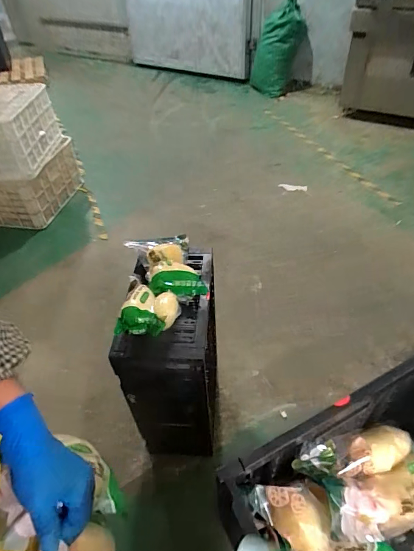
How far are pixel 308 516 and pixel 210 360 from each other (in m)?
0.988

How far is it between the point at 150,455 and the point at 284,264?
46.09 inches

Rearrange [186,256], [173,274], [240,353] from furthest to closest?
[240,353], [186,256], [173,274]

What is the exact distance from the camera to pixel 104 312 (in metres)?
1.909

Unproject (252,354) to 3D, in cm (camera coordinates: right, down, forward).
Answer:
(20.4, 35.1, 160.7)

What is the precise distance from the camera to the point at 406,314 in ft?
5.117

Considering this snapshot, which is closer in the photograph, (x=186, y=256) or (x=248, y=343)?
(x=186, y=256)

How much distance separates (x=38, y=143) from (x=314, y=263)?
2.070 metres

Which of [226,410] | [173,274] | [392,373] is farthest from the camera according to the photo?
[226,410]

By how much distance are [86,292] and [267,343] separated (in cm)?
104.5

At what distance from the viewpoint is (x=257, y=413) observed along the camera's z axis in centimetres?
133.8

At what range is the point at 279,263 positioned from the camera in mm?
1985

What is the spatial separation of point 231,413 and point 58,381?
714mm

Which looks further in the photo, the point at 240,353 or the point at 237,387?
the point at 240,353

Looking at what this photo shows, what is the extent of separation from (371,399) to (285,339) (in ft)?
3.631

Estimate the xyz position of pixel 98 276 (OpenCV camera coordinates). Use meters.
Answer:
(-0.623, 0.005, 2.073)

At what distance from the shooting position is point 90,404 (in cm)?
142.1

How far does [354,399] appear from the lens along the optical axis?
19.75 inches

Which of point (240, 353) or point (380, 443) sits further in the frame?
point (240, 353)

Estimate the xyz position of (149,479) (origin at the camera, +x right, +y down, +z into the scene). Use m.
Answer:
(-0.191, 0.678, 1.199)

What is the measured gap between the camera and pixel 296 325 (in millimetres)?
1638

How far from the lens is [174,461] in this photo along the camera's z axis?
1.241 meters

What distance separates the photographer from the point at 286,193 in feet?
8.463
